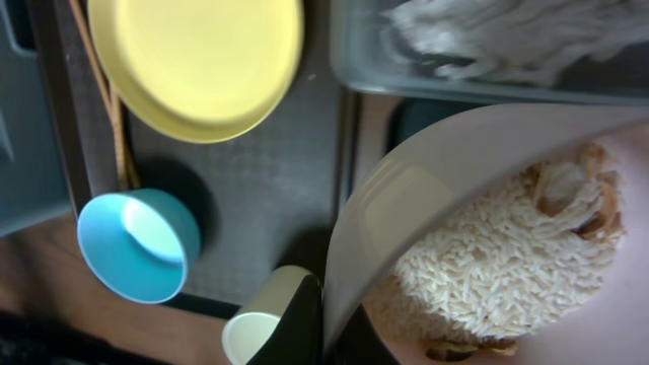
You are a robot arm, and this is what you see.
A hand reaching in from which edge of the photo is less likely to knock the blue bowl at (x=138, y=234), left or right? Return JSON.
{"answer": "right"}

Should a person facing the camera turn left to look at the blue bowl at (x=138, y=234)? Return JSON.
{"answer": "no"}

With sorted(objs, key=lambda o: -o.x), would the yellow plate at (x=199, y=56) appear before or after a detection at the image's centre column? Return JSON.
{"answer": "after"}

Scanning the photo from its right edge to its left, does the centre come before or after the yellow plate at (x=199, y=56)? Return JSON.
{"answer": "before"}

